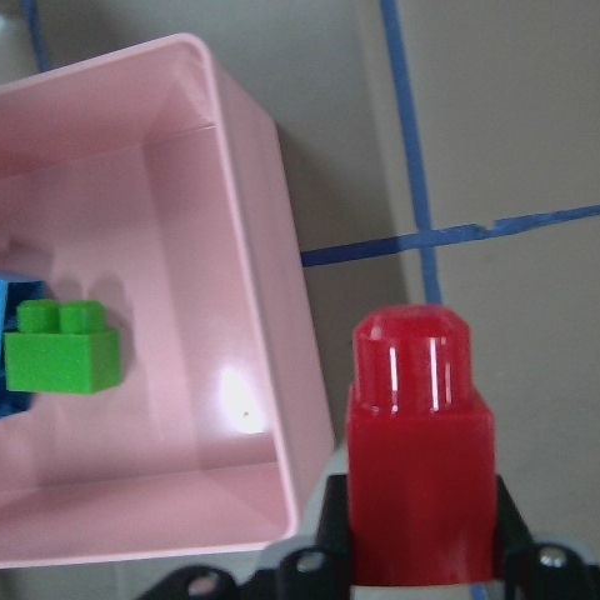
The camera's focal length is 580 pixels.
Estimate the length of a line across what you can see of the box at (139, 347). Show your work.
True size ≈ 24.1 cm
Edge pixels: (118, 53), (154, 556)
Size in the image = √((154 - 118)² + (556 - 53)²) = 504 px
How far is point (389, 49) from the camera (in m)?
0.35
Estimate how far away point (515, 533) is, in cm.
12.1
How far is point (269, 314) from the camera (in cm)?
28.3
